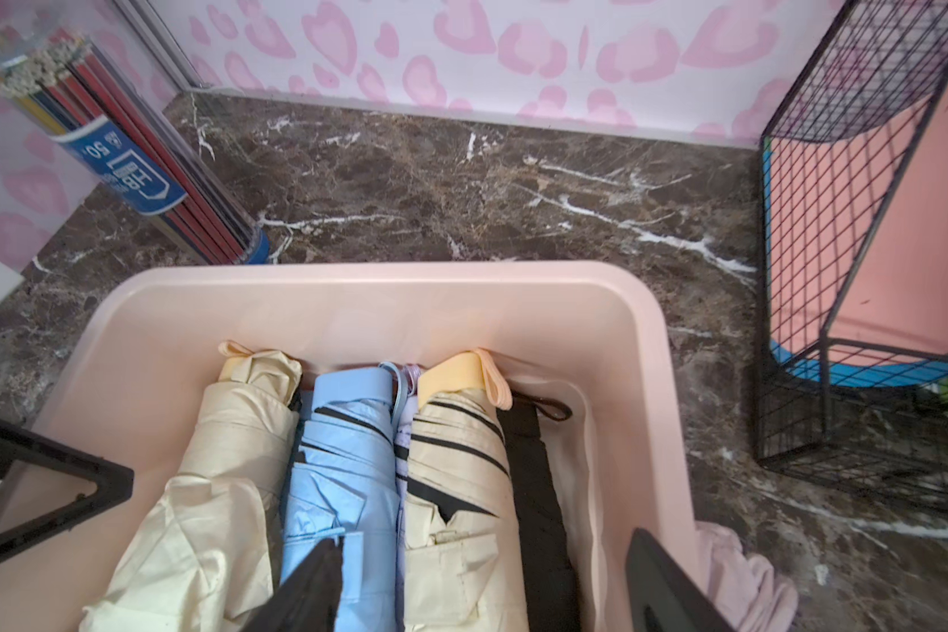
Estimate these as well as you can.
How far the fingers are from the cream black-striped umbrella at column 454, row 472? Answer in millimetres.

104 mm in a straight line.

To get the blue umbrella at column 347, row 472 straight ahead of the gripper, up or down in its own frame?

In the end effector's frame, the vertical direction toward the blue umbrella at column 347, row 472 is down.

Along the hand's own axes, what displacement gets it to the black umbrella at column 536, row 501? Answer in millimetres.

The fingertips will meet the black umbrella at column 536, row 501 after a gripper-frame move of 38 mm to the right, 96 mm down and 105 mm forward.

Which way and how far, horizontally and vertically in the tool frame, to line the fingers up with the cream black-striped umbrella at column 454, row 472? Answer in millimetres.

It's 10 mm to the left and 56 mm down in the gripper's frame.

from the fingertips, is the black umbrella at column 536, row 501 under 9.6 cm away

No.

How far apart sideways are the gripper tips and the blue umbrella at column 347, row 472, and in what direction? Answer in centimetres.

It's 7.1 cm to the left.

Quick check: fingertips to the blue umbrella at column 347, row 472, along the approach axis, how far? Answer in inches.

Looks like 3.9 in.

